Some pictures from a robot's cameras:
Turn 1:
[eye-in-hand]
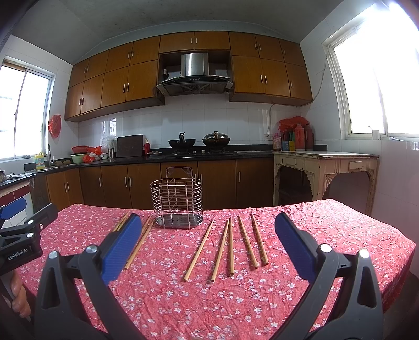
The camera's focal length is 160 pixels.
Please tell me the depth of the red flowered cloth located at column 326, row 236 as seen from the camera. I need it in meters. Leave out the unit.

0.31

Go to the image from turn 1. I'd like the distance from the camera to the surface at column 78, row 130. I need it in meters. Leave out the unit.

1.99

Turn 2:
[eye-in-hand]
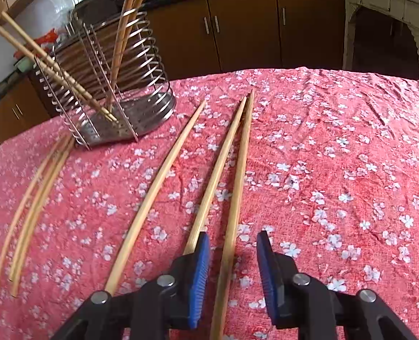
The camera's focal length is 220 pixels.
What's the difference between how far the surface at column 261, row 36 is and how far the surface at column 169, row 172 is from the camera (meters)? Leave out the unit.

0.90

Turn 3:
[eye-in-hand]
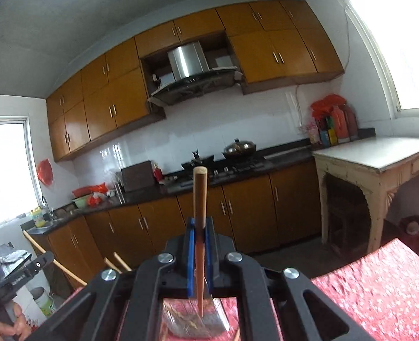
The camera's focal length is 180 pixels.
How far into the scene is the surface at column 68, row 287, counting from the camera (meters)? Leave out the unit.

1.08

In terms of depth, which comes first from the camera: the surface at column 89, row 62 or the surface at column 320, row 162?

surface at column 320, row 162

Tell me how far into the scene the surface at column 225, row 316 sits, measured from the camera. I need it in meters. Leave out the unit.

0.31

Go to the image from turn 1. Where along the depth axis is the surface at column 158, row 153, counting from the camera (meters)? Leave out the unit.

1.94

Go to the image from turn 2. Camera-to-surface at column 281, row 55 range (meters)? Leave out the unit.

1.16

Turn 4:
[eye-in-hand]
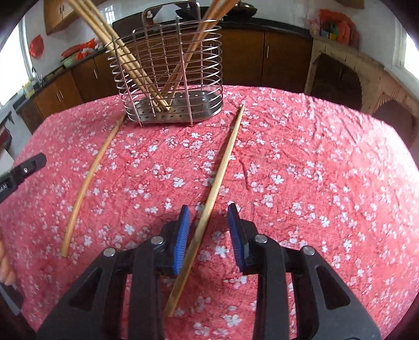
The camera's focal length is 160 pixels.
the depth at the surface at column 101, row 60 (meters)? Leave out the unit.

0.95

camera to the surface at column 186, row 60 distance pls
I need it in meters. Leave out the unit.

0.15

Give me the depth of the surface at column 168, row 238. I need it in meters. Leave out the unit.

0.08

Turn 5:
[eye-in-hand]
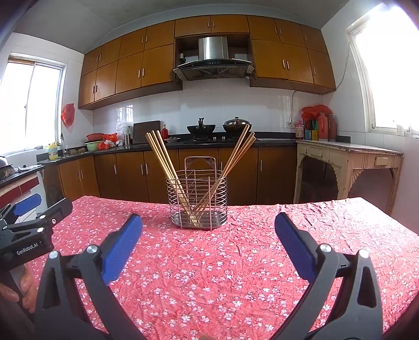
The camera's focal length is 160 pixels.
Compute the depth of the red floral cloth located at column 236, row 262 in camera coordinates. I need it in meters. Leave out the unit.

0.26

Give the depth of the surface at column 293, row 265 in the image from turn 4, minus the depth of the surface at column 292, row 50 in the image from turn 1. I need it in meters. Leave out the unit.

-1.49

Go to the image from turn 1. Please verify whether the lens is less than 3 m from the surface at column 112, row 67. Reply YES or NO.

YES

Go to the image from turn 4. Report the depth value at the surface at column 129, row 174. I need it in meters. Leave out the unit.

0.16

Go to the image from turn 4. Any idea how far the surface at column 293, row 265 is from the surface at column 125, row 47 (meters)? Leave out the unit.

0.27

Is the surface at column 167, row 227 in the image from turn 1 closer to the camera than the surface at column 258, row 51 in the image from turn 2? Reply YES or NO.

YES

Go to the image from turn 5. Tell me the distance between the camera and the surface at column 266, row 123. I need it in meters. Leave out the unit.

1.88

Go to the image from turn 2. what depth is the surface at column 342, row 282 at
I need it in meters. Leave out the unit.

0.10

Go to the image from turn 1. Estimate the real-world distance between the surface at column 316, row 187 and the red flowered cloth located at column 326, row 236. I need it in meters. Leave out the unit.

0.61

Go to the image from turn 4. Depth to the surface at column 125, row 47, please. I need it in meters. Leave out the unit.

0.14

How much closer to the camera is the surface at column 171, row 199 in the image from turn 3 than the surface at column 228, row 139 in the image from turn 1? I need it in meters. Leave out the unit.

0.29

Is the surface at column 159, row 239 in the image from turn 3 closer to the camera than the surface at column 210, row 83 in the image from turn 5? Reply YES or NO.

YES

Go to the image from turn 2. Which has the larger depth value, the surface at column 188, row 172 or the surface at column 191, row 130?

surface at column 191, row 130

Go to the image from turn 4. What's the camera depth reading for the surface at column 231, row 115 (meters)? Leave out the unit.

0.21

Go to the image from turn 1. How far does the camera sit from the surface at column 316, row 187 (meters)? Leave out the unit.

0.81

